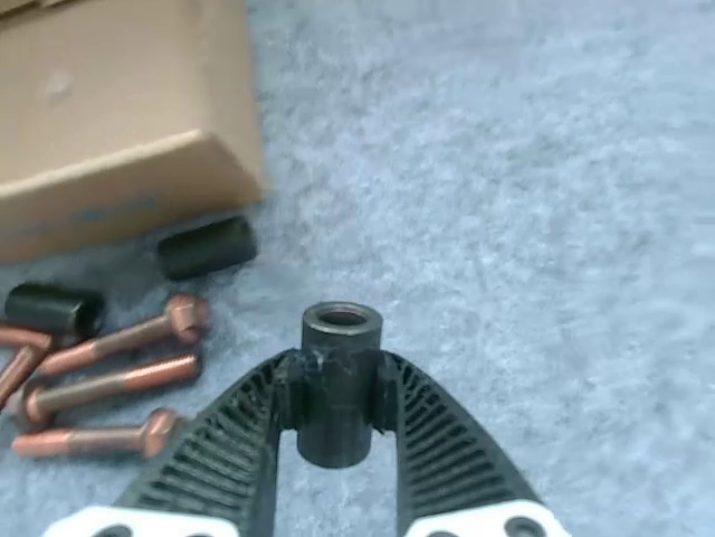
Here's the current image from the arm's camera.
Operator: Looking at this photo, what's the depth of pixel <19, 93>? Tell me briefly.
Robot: Maybe 246 millimeters.
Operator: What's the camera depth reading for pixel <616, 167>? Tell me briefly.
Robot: I'd estimate 185 millimeters.
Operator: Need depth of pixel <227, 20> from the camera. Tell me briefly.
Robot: I'd say 206 millimeters.
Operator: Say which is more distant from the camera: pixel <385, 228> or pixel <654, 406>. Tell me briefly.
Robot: Pixel <385, 228>, it's more distant.
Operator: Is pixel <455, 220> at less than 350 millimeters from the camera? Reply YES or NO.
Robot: YES.
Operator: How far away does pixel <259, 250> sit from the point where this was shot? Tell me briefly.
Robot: It's about 204 millimeters away.
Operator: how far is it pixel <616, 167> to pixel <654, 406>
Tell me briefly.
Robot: roughly 85 millimeters
